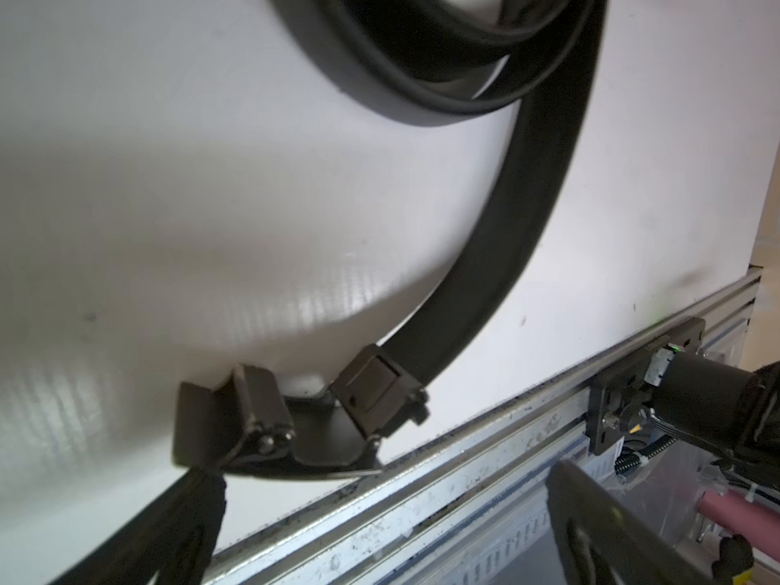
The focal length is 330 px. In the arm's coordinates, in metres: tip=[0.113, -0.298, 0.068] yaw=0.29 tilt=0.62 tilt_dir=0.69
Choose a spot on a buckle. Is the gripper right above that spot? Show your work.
Buckle: at (372, 389)
Going straight down, the gripper lands at: (316, 389)
Offset right in the image: about 0.014 m
Offset up in the image: about 0.005 m
Image right, in the arm's axes = (cos(yaw), sin(yaw)) = (cos(0.29), sin(0.29)) = (0.958, 0.286)
Image up, in the arm's axes = (-sin(yaw), cos(yaw)) = (-0.286, 0.958)
Move = offset right * image right + offset up * image up = 0.014 * (0.958, 0.286) + 0.005 * (-0.286, 0.958) = (0.012, 0.009) m
Target = tip + move = (0.113, -0.298) + (0.012, 0.009) = (0.125, -0.289) m
Length of the move = sqrt(0.012^2 + 0.009^2) = 0.015 m
Lined up (within 0.02 m)? 0.015 < 0.02, so yes
